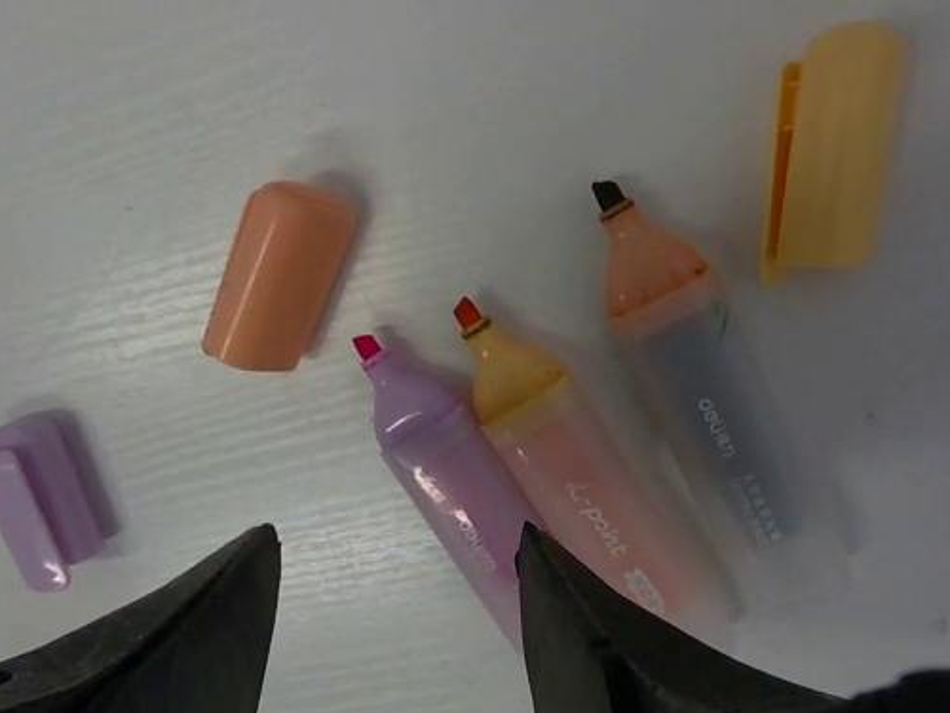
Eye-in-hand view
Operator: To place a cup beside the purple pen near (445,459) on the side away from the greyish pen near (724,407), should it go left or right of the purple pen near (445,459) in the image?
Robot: left
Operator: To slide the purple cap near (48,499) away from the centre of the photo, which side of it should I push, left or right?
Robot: right
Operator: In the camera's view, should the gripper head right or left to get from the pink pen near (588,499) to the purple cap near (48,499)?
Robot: left
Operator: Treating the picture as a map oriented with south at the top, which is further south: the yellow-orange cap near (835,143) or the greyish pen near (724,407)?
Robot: the yellow-orange cap
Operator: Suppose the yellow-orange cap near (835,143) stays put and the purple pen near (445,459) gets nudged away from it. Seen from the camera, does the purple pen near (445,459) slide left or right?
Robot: left
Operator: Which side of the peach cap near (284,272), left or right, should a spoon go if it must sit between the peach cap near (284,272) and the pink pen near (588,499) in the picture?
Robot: right
